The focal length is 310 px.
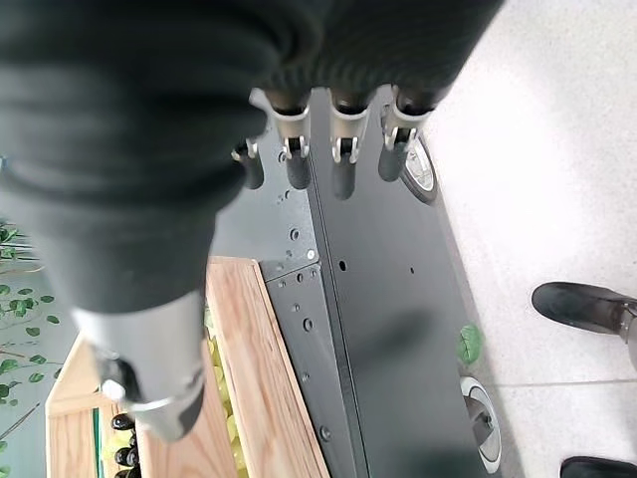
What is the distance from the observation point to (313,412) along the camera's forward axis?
28.9 centimetres

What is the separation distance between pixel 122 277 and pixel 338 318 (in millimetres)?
255

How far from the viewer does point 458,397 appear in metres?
0.436

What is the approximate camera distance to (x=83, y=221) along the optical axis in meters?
0.051

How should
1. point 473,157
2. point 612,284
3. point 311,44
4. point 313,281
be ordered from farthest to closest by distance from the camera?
point 473,157 > point 612,284 > point 313,281 > point 311,44

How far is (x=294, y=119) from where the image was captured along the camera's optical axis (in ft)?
0.438

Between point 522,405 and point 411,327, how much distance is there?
329 mm

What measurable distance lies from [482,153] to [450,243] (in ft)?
0.612

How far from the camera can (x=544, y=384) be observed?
525mm

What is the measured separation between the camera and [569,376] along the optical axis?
0.504m

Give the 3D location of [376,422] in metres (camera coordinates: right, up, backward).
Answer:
(0.066, -0.152, -0.288)

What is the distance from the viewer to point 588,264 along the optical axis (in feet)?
1.639

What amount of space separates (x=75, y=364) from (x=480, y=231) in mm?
678

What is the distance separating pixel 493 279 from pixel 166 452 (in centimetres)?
59.2

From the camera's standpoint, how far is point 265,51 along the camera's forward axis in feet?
0.183

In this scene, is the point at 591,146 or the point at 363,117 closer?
the point at 363,117

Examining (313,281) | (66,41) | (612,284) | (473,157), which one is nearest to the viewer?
(66,41)

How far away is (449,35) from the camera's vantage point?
6.7cm

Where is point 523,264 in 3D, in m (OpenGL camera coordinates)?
(0.388, -0.017, -0.561)

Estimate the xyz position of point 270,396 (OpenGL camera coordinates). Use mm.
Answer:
(-30, -126, -281)

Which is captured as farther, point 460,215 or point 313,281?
point 460,215

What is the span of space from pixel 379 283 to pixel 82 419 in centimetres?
46.4

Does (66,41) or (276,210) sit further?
(276,210)
